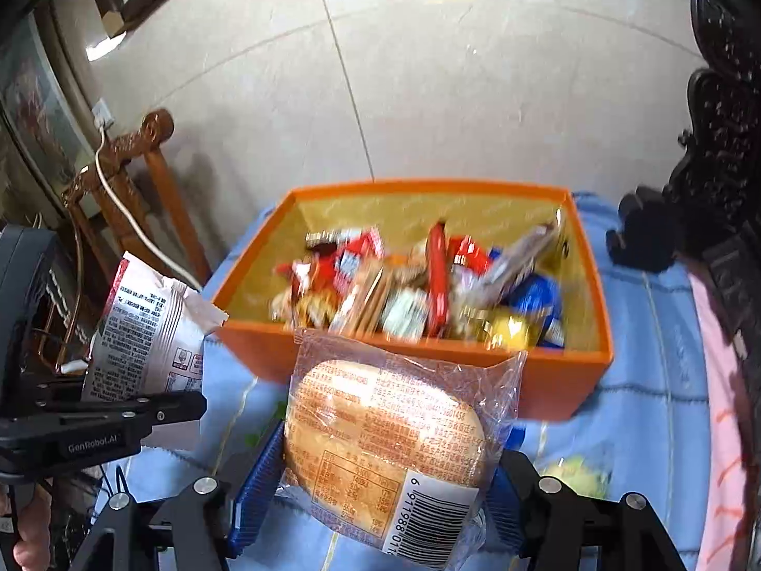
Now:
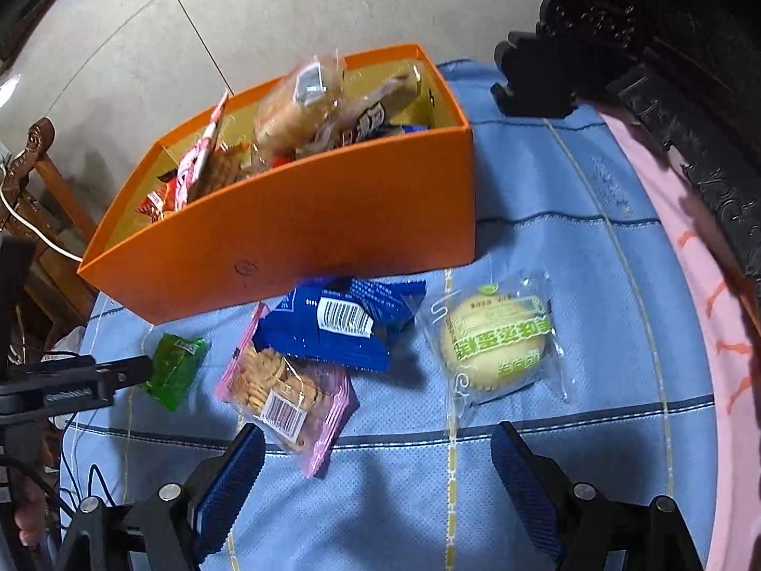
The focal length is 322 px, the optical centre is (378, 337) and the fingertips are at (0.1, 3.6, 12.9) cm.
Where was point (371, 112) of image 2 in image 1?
[523, 272]
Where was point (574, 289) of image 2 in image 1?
[630, 461]
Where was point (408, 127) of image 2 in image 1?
[539, 279]
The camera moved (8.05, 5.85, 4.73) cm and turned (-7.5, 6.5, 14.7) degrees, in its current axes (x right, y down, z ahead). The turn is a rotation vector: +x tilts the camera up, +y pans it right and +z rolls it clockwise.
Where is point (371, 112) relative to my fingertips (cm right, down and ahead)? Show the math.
In image 1: (523, 272)
Lens distortion: too large to triangulate
Depth ≈ 20.0 cm
Right of the camera ≈ -0.6 cm
Down from the camera ≈ -17.0 cm
Offset = (right, down, depth) - fingertips = (-0.6, -17.0, 20.0) - (0.1, 3.6, 12.9) = (-0.7, -20.6, 7.1) cm
Between the fingers? no
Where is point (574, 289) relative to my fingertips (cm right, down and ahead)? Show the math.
In image 1: (630, 461)
Lens distortion: too large to triangulate
Depth ≈ 20.8 cm
Right of the camera ≈ 14.8 cm
Down from the camera ≈ -3.6 cm
Offset = (right, down, depth) - fingertips = (14.8, -3.6, 20.8) - (0.1, 3.6, 12.9) = (14.7, -7.2, 7.9) cm
Between the fingers? no
